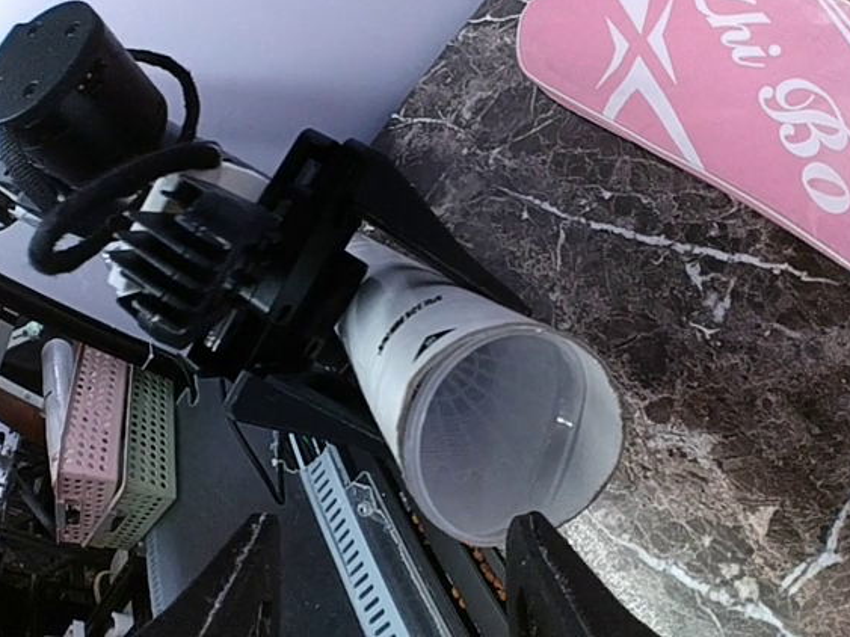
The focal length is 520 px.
teleop check: sideways distance from claw to the pink cover @ [699, 52]?

right by 23.0 centimetres

What is the vertical displacement of the pink cover @ [699, 52] from the gripper axis in the gripper's frame?

up by 10.3 centimetres

Given the gripper's current pointing direction, how far ahead of the fingertips is the pink cover @ [699, 52]?

29.8 centimetres

